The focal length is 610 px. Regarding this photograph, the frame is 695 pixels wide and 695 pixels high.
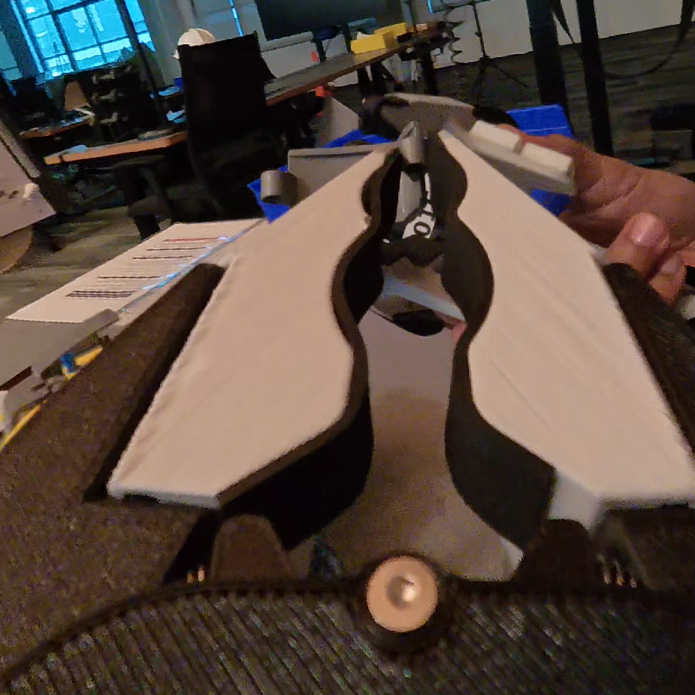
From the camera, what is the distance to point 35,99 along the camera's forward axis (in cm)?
479.2

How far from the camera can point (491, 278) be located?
0.299ft

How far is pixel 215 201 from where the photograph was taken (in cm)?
225.8

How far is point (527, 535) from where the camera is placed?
0.08 m

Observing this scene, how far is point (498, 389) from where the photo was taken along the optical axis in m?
0.08

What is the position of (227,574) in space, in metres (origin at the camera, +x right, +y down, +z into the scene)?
(-0.011, 0.020, 0.065)

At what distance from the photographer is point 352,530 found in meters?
0.34

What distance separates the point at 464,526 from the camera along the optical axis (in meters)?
0.32

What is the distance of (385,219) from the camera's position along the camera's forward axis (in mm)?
123

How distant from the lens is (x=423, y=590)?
0.06m
